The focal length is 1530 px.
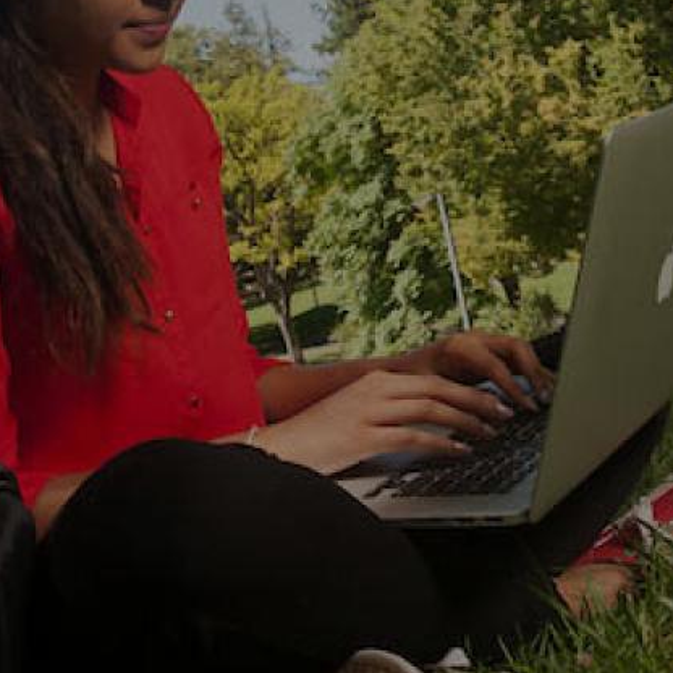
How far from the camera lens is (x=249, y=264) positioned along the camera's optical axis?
42.0 m

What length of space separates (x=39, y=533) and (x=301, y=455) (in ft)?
1.34

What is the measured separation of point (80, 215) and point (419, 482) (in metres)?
0.72

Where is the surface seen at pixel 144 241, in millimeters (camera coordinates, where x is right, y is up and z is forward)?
(-353, 174, 2788)

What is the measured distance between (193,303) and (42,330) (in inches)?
13.4

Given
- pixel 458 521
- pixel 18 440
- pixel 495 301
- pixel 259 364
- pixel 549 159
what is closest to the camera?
pixel 458 521

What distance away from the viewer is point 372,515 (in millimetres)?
2125

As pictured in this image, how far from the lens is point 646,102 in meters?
23.3

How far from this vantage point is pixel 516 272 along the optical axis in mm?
29774

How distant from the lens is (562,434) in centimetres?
196

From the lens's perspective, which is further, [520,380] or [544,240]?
[544,240]

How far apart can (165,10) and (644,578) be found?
131 cm

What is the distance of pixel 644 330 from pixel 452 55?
2430cm

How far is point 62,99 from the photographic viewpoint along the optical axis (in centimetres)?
269

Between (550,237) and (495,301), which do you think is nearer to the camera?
(550,237)

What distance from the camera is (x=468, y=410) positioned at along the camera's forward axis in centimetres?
244

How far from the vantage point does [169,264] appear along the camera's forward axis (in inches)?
111

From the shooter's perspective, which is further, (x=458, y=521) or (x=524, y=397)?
(x=524, y=397)

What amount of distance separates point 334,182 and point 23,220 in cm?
3343

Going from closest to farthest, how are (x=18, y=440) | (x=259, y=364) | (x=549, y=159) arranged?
(x=18, y=440), (x=259, y=364), (x=549, y=159)

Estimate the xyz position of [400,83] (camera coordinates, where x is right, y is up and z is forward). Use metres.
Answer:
(1.12, 4.47, 26.86)

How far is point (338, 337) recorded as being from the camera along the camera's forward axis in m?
45.9

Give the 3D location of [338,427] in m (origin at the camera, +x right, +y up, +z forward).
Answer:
(0.00, -0.14, 2.33)
